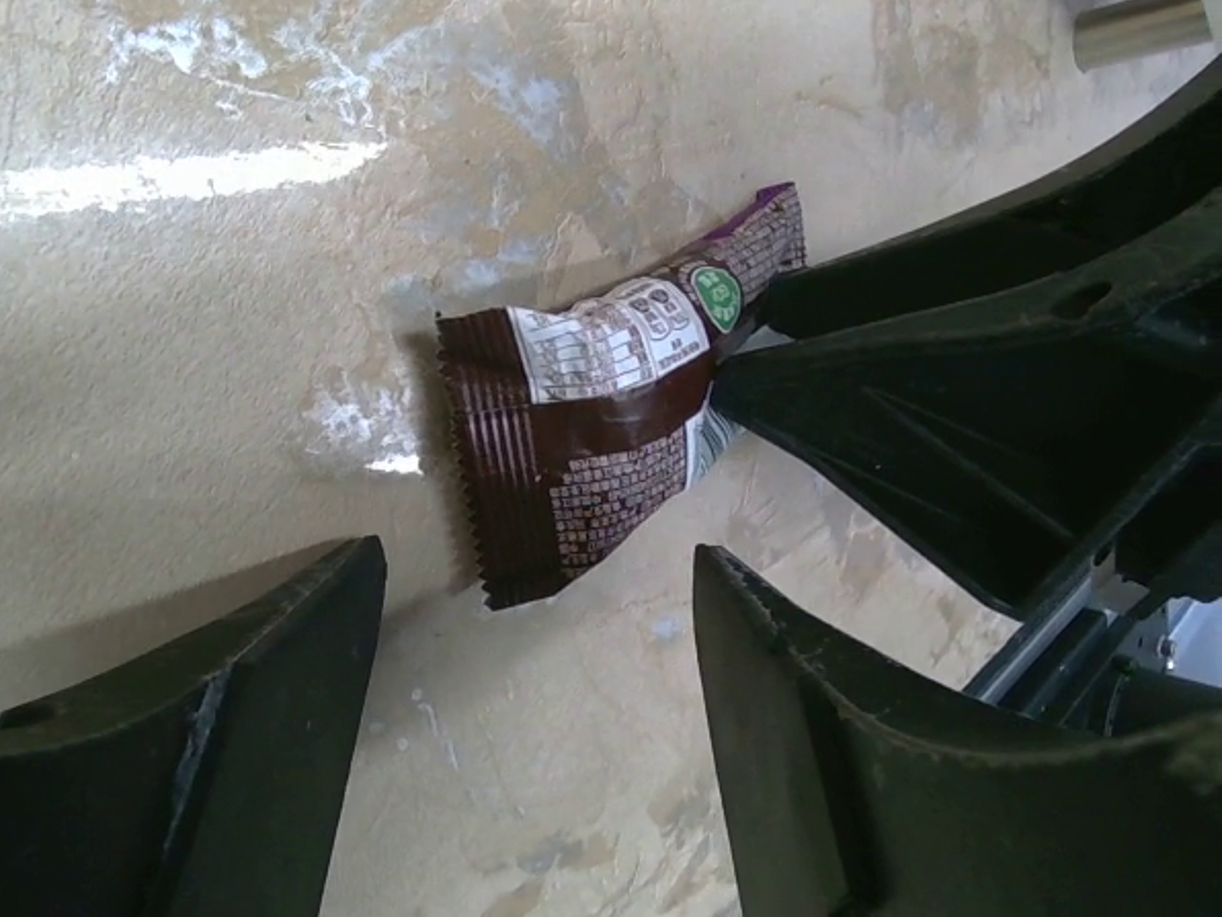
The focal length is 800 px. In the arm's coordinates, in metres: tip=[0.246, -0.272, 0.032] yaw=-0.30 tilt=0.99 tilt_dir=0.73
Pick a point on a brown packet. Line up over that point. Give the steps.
Brown packet: pixel (587, 423)
Spot straight below the gripper: (498, 552)
Gap right in the picture ≈ 0.012 m
Gap up in the picture ≈ 0.026 m
Picture right, in the arm's axes = (cos(yaw), sin(yaw)) = (cos(-0.30), sin(-0.30)) = (0.955, -0.296)
Picture up, in the arm's axes = (-sin(yaw), cos(yaw)) = (0.296, 0.955)
Move = gap right * picture right + gap up * picture up = 0.012 * (0.955, -0.296) + 0.026 * (0.296, 0.955) = (0.019, 0.021) m
Target = tip + move = (0.246, -0.272) + (0.019, 0.021) = (0.265, -0.251) m
Length of the move = sqrt(0.019^2 + 0.021^2) = 0.028 m
Lined up already (within 0.02 m)? 0.028 >= 0.02, so no
